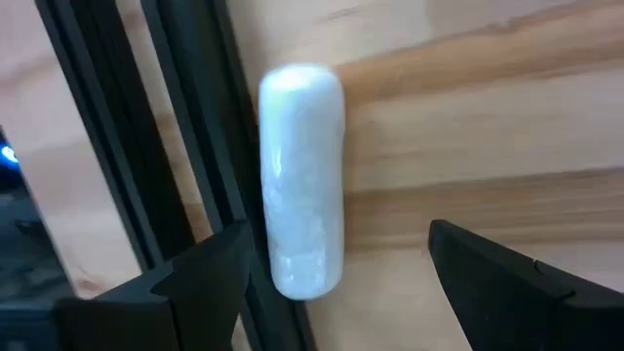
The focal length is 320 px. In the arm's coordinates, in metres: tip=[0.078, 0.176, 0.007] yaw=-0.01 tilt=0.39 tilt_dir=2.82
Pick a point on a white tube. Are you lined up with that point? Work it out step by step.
White tube: pixel (302, 180)
Going straight down, the gripper lands at: (358, 215)
Error right in the picture ~ -0.015 m
Error up in the picture ~ 0.018 m
Picture right, in the arm's axes = (cos(yaw), sin(yaw)) = (cos(-0.01), sin(-0.01)) = (1.000, -0.010)
Picture up, in the arm's axes = (-sin(yaw), cos(yaw)) = (0.010, 1.000)
Move = error right * picture right + error up * picture up = -0.015 * (1.000, -0.010) + 0.018 * (0.010, 1.000) = (-0.015, 0.018) m
New position = tip + move = (0.078, 0.176) + (-0.015, 0.018) = (0.063, 0.194) m
Distance to move = sqrt((-0.015)**2 + 0.018**2) = 0.023 m
Lined up (within 0.02 m)? 0.023 >= 0.02, so no
